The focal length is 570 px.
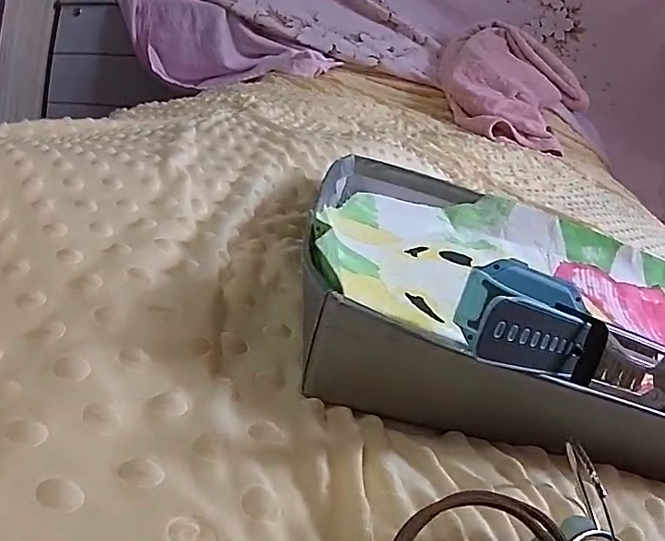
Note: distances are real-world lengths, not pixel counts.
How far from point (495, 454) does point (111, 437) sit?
0.372 feet

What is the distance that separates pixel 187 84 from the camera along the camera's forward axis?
1.20 m

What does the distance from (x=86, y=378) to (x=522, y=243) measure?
32.3 centimetres

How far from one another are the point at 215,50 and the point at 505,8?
83.4 cm

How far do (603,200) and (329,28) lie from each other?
0.75 meters

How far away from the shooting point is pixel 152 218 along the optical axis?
0.25m

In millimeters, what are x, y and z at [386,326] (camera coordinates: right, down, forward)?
(16, 16, 164)

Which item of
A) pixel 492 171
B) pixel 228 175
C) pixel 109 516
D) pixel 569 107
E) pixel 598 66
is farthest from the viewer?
pixel 598 66

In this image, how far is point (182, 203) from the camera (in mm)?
279

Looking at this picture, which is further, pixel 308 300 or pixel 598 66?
pixel 598 66

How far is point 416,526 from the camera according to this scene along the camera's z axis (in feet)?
0.38

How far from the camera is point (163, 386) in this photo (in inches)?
6.13

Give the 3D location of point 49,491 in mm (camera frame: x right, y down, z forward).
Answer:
(-64, 44, 108)

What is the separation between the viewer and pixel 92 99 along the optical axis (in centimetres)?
126.6

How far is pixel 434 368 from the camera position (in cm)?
16.5

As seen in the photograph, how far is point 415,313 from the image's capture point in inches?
9.93

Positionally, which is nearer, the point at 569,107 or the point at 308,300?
the point at 308,300

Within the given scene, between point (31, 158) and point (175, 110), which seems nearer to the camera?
point (31, 158)

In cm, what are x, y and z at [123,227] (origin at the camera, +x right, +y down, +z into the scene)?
(-9.0, -2.3, 23.7)

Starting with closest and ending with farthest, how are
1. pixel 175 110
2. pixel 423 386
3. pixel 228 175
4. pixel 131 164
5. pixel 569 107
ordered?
pixel 423 386
pixel 131 164
pixel 228 175
pixel 175 110
pixel 569 107

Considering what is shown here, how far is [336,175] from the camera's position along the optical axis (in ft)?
1.17

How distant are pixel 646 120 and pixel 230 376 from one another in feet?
5.75

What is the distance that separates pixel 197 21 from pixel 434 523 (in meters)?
1.29
